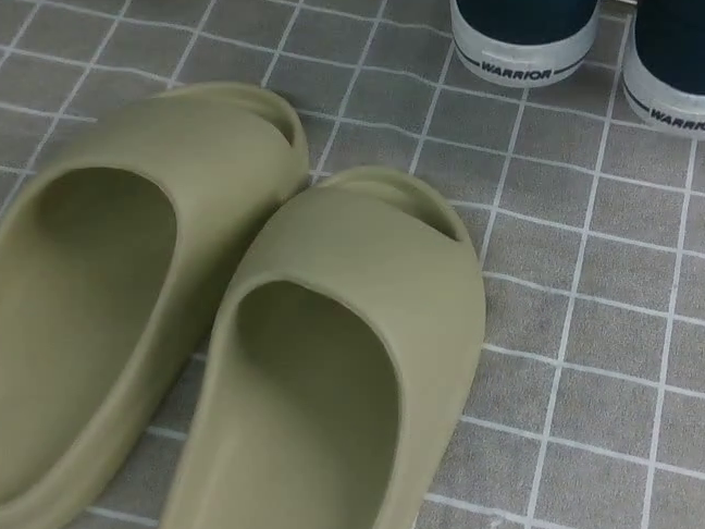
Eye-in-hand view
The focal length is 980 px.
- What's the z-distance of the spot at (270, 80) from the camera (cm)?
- ~56.3 cm
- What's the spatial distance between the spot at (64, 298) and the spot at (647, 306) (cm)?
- ~28.2 cm
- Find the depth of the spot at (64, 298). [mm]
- ~479 mm
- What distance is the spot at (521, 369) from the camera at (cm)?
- ~46.0 cm
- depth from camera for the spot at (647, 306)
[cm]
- ~47.8 cm
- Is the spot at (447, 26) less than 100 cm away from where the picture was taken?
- yes
